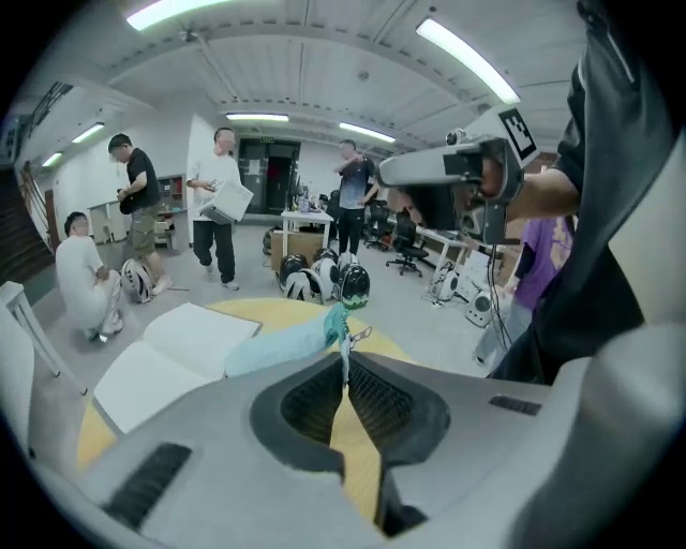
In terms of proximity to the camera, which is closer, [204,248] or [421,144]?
[204,248]

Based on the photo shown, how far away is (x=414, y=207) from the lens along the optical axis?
17.7 cm

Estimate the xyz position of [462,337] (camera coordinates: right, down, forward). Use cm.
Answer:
(132.0, 70.8, 147.0)

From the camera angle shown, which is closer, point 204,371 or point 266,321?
point 204,371

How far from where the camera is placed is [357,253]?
11.394 ft

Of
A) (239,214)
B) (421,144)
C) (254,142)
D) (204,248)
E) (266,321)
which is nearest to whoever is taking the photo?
(266,321)

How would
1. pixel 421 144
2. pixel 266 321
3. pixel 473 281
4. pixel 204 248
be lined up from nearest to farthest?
pixel 266 321
pixel 204 248
pixel 473 281
pixel 421 144

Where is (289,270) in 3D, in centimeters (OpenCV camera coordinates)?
(-52.6, -2.2, 158.0)

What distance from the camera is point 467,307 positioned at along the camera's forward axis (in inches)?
69.77

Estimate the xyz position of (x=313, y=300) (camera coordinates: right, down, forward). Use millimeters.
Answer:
(-244, 236, 1344)

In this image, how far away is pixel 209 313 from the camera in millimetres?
308

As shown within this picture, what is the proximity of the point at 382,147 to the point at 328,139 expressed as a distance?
152.2 centimetres

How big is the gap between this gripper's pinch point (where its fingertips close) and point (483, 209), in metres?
0.193

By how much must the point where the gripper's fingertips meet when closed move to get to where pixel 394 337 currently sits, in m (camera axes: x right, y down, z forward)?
(0.490, 0.557, 1.323)

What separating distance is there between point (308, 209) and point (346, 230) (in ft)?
2.039

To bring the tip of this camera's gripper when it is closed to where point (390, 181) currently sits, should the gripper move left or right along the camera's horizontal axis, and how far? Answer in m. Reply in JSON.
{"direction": "right", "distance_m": 0.039}

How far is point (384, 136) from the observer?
110.81 inches

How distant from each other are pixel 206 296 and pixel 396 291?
2.344 m

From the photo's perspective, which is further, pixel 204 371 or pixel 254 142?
pixel 254 142

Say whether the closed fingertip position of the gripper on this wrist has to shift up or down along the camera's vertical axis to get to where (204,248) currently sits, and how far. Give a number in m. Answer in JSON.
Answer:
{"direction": "up", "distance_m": 0.320}

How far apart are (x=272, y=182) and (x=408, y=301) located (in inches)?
199.68

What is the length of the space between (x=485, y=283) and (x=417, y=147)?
12.019 ft

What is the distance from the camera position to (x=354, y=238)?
2.262 meters

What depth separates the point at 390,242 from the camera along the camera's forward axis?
13.083 ft

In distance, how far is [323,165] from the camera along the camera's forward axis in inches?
174.80

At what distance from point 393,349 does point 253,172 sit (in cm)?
590.4

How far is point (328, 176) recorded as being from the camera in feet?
15.075
